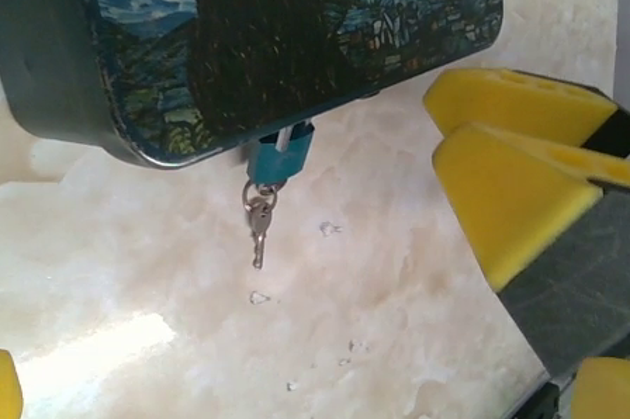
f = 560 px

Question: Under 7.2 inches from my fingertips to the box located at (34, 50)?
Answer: Yes.

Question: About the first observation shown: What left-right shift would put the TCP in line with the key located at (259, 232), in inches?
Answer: 0.6 to the left

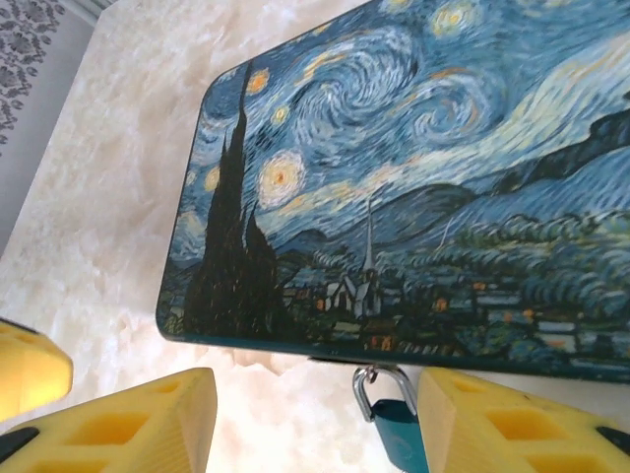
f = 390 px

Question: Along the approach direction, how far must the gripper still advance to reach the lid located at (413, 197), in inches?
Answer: 1.3

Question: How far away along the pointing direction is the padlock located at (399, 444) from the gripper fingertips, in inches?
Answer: 1.0

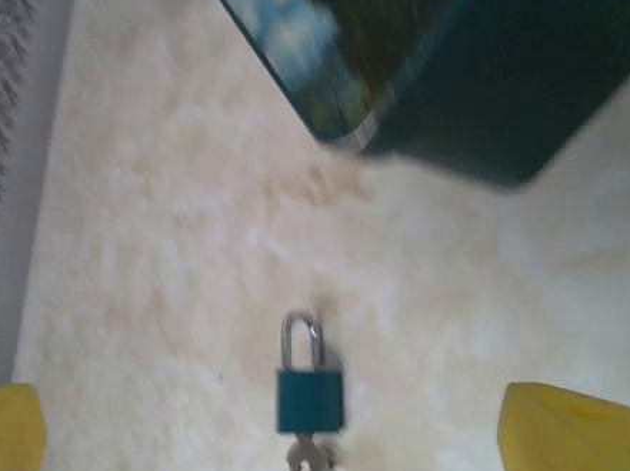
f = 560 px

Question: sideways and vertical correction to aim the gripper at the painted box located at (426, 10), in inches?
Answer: 1.3 to the right, then 2.2 up

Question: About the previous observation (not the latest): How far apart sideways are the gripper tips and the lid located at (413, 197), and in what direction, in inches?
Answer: 1.1 to the right

